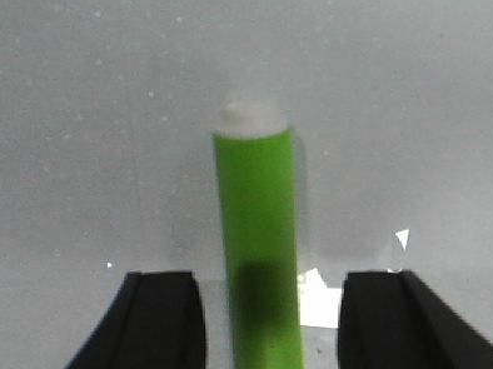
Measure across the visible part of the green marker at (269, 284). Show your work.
Actual span ≈ 1.5 cm
Opposite edges: (226, 288), (296, 282)
Span in pixels = √((296 - 226)² + (288 - 282)²) = 70 px
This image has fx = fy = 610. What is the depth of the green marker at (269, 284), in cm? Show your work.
Depth = focal length · actual span / span in pixels = 610 · 1.5 / 70 = 13.1 cm
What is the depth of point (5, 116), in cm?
13.1
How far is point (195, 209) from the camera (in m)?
0.136
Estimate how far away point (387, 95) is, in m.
0.132
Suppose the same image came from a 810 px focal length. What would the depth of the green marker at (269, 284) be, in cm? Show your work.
Depth = focal length · actual span / span in pixels = 810 · 1.5 / 70 = 17.4 cm
